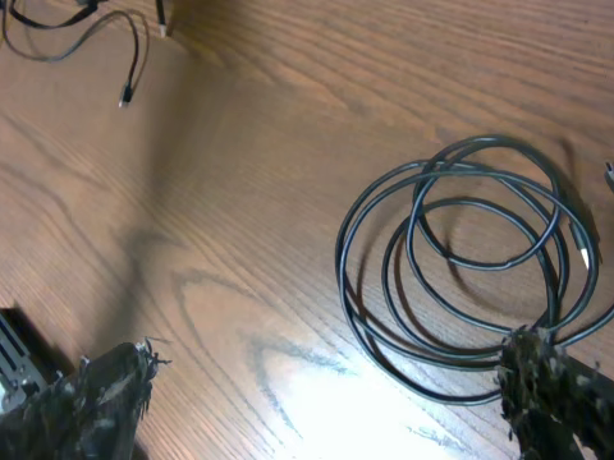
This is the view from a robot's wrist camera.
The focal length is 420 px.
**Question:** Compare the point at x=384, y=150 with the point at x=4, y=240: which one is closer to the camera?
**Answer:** The point at x=384, y=150

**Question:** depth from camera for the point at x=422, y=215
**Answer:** About 12.0 inches

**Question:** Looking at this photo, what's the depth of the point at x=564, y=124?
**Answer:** About 10.7 inches

